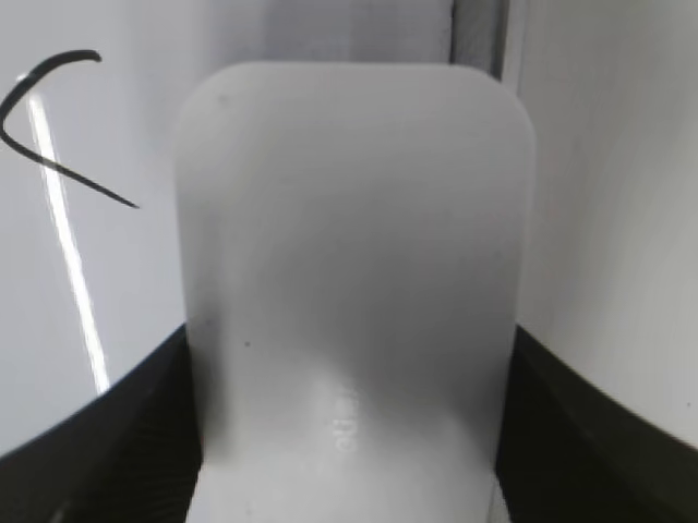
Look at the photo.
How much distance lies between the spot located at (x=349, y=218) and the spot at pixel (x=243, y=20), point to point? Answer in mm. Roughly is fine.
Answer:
~91mm
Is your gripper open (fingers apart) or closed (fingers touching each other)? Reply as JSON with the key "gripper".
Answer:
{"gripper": "open"}
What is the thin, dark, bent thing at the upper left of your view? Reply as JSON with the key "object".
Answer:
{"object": "a curved strand, like a piece of wire or cord"}
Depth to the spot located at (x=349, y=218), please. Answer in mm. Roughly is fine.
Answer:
~90mm
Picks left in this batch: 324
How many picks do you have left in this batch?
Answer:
324 picks
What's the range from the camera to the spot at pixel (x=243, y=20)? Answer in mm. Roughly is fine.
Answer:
~152mm
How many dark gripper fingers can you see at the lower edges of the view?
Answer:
Two
